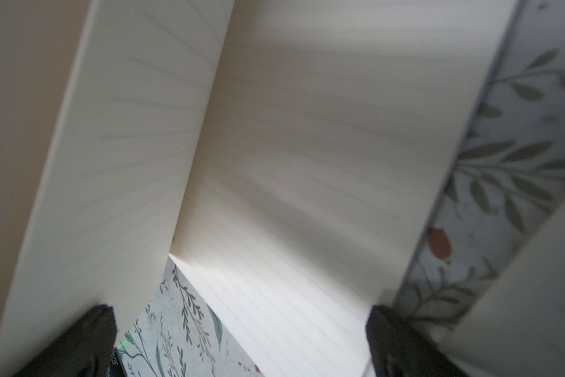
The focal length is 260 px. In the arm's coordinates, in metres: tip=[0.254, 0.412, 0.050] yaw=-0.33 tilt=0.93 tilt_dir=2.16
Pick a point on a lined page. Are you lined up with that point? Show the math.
Lined page: at (307, 142)
Spot straight below the gripper: (307, 289)
Error right in the image ~ 0.003 m
Error up in the image ~ 0.063 m
Image right, in the arm's axes = (cos(yaw), sin(yaw)) = (cos(-0.33), sin(-0.33)) = (0.946, -0.324)
Image up, in the arm's axes = (-sin(yaw), cos(yaw)) = (0.324, 0.946)
Move = error right * image right + error up * image up = 0.003 * (0.946, -0.324) + 0.063 * (0.324, 0.946) = (0.023, 0.059) m
Target = tip + move = (0.254, 0.412) + (0.023, 0.059) = (0.277, 0.471) m
Distance to move = sqrt(0.023**2 + 0.059**2) = 0.063 m
Lined up (within 0.02 m)? 0.063 >= 0.02, so no
